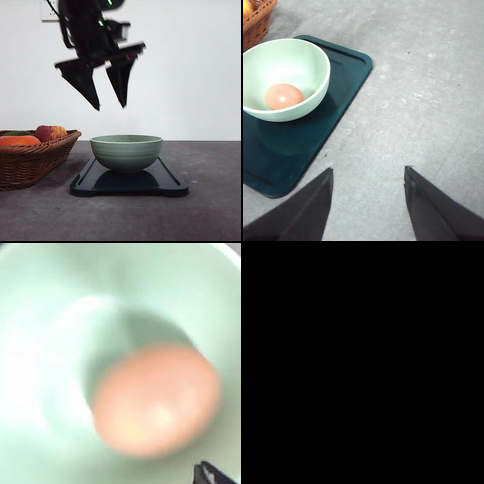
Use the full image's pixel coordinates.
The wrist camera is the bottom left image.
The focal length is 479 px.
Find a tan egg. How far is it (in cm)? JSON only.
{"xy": [156, 401], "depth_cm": 22.6}
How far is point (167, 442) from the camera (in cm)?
22.4
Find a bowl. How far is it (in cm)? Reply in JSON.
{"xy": [27, 364], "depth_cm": 23.4}
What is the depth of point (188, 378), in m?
0.226
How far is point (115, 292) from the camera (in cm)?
23.7
